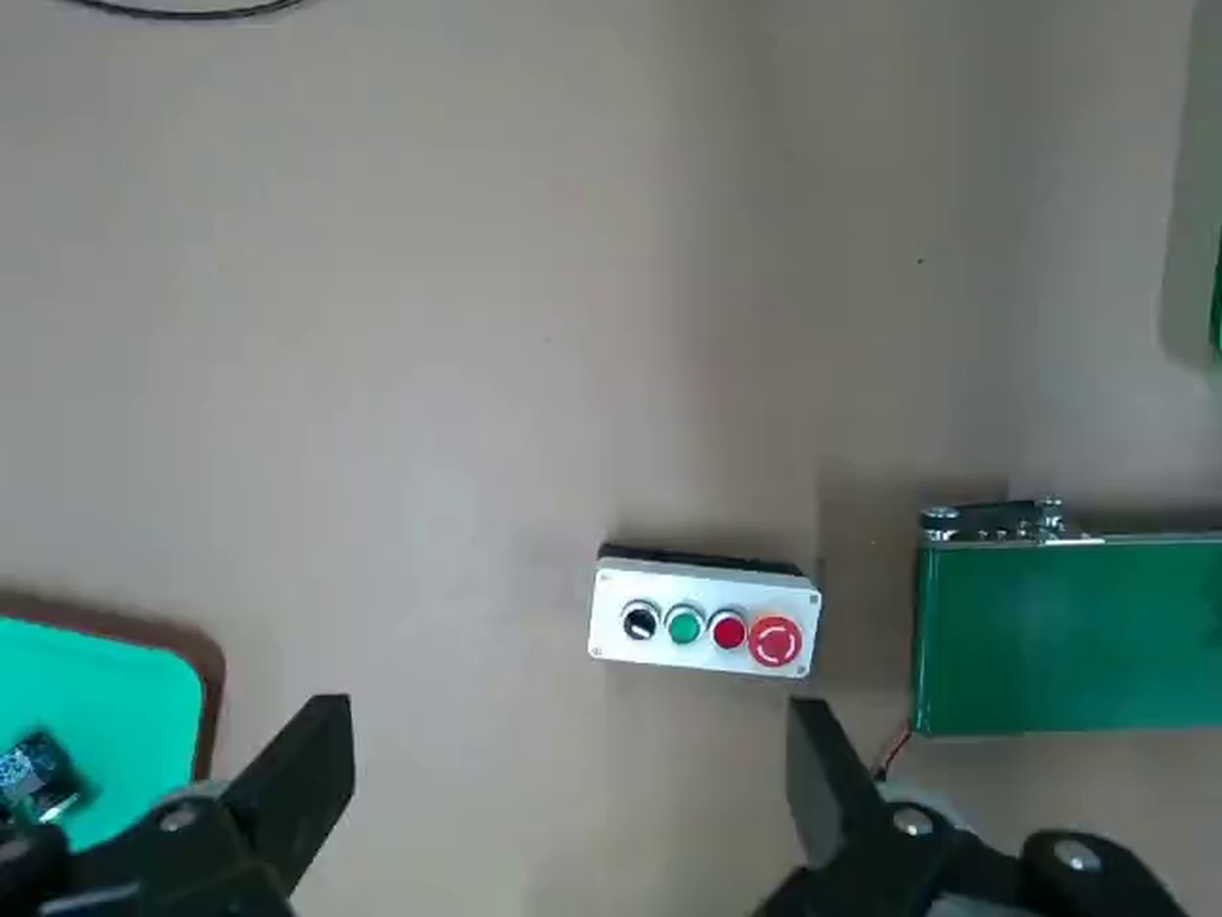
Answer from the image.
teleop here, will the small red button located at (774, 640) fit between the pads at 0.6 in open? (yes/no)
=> no
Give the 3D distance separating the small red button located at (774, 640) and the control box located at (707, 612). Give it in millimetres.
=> 52
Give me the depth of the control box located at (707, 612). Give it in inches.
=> 21.8
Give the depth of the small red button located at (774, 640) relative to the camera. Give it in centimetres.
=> 53.9
